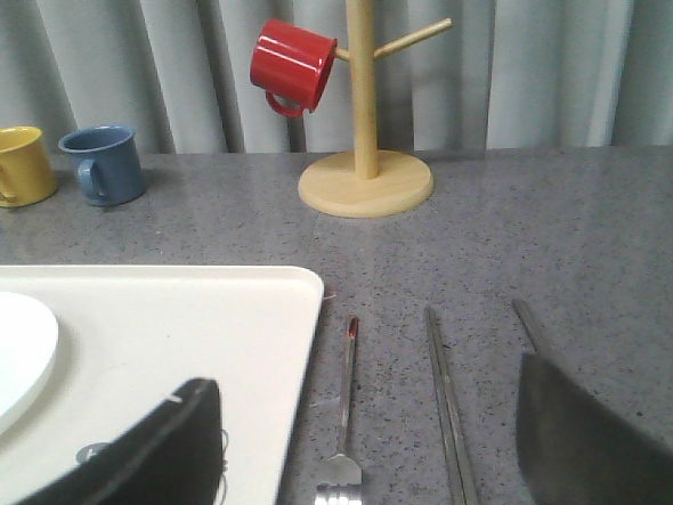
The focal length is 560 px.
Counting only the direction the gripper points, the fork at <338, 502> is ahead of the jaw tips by 13.8 cm.
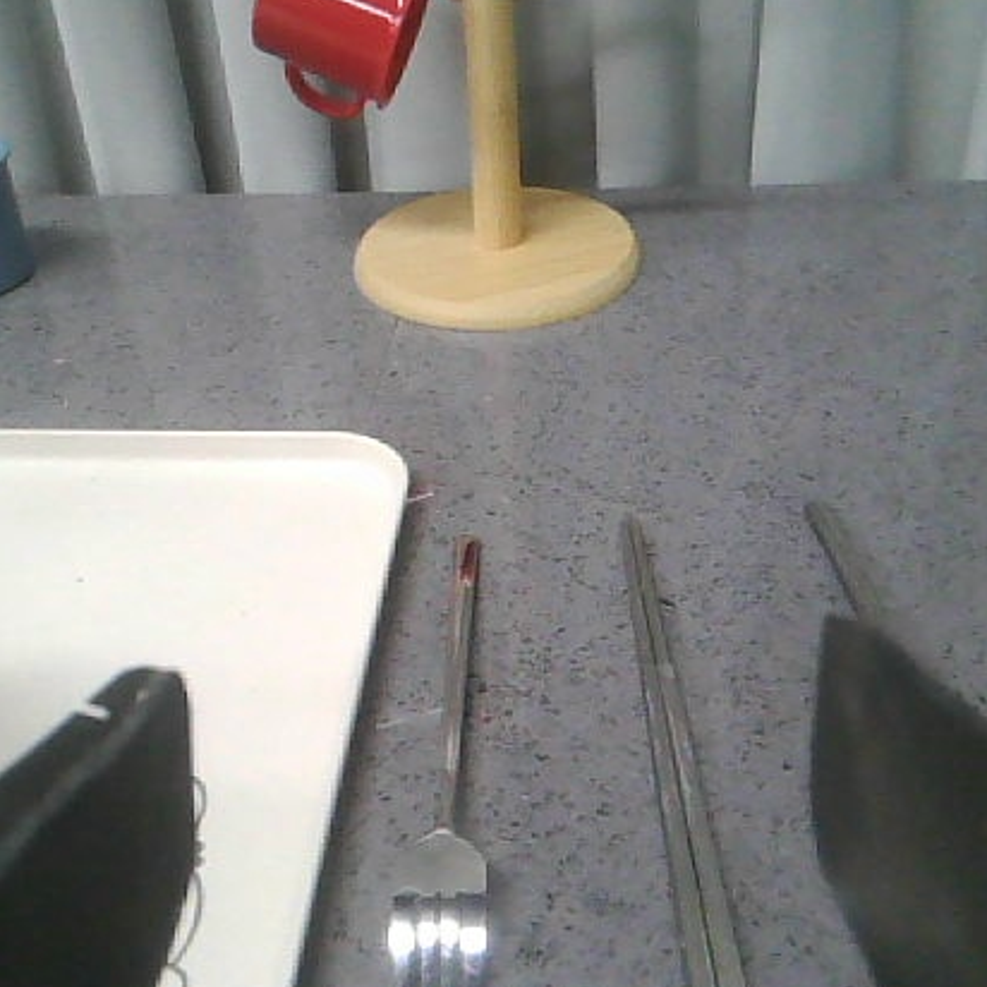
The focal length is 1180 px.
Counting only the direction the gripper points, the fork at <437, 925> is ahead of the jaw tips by 13.8 cm.
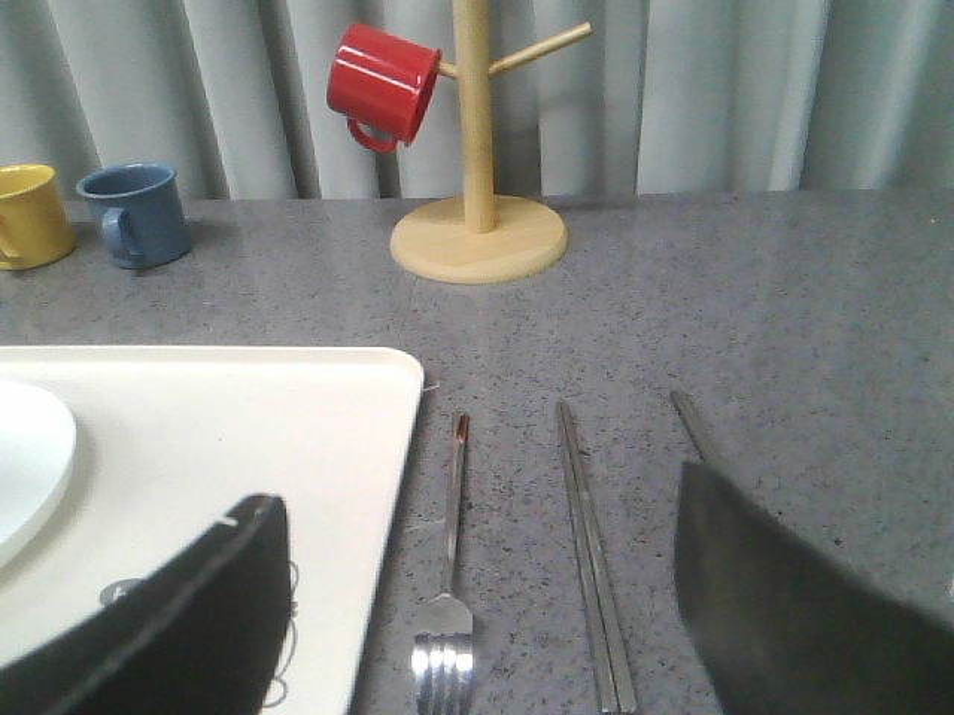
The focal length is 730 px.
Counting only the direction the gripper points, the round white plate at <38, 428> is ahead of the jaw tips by 27.3 cm.
